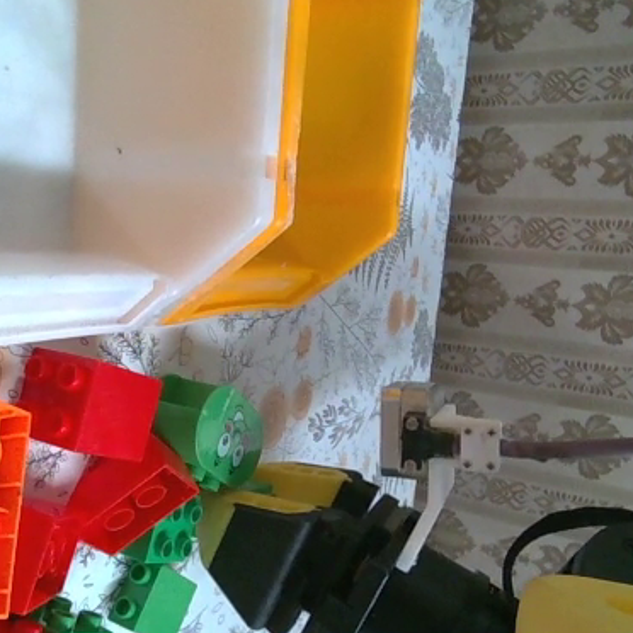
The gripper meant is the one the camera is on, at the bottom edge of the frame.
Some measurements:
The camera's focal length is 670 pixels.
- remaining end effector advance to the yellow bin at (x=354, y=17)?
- approx. 0.265 m
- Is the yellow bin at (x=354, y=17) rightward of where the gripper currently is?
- yep
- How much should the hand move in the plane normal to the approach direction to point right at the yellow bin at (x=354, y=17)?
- right 0.059 m, then up 0.081 m
